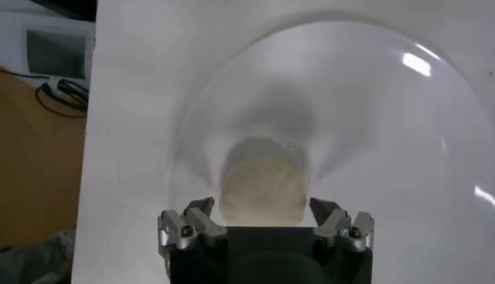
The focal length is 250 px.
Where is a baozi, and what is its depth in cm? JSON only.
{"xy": [263, 186], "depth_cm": 26.0}
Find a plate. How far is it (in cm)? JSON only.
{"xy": [371, 116], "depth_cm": 25.2}
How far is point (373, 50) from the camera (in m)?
0.238
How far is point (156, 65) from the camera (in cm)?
24.9
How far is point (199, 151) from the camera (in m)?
0.243
